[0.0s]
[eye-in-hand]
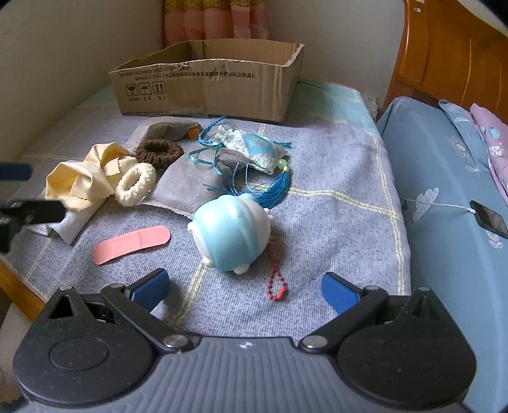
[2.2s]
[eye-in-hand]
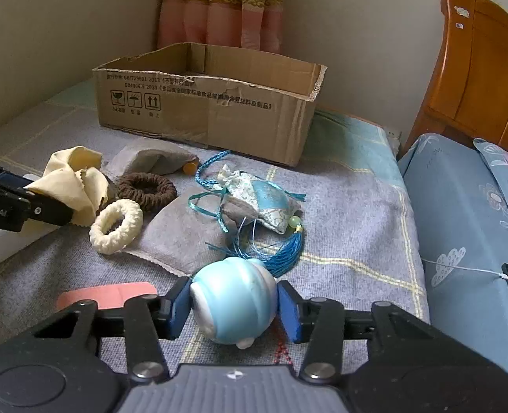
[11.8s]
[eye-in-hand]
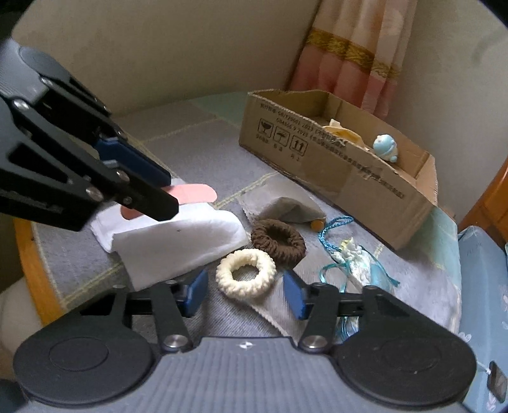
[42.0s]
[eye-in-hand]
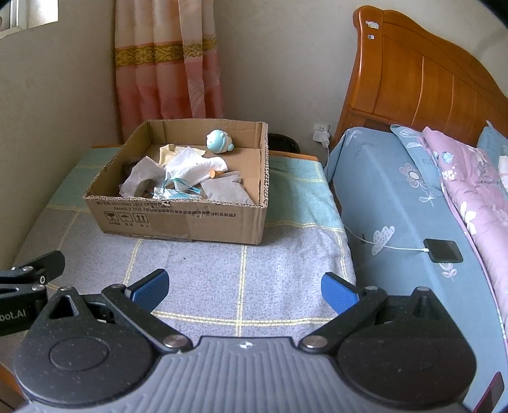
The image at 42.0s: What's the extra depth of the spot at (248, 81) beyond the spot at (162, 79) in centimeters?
38.5
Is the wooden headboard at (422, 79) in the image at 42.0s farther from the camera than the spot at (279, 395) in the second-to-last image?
Yes.
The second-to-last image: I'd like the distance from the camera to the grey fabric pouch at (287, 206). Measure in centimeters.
22.0
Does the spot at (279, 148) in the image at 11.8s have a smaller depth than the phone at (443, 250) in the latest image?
Yes.
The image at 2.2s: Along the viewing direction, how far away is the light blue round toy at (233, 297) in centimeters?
12.0
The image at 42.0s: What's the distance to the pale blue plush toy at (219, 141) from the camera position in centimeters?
43.5
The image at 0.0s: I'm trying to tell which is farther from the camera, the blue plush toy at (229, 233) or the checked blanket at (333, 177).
checked blanket
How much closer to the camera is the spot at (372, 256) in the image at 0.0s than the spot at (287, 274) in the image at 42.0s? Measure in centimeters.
14.4
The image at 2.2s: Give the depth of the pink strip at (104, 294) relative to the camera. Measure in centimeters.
15.9
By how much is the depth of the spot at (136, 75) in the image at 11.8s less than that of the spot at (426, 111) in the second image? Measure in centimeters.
59.0
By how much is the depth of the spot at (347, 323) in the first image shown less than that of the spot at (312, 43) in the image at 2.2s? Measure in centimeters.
95.4
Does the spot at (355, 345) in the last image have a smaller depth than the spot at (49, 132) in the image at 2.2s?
Yes.
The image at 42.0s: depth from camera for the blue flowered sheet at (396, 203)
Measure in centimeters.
62.4
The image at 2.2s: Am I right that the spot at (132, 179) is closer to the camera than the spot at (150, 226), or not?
No.
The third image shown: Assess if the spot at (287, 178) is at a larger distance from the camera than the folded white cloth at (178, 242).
Yes.
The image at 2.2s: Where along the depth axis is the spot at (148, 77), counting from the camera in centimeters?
27.3
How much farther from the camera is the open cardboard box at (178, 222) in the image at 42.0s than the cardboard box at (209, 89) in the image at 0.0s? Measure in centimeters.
4.4
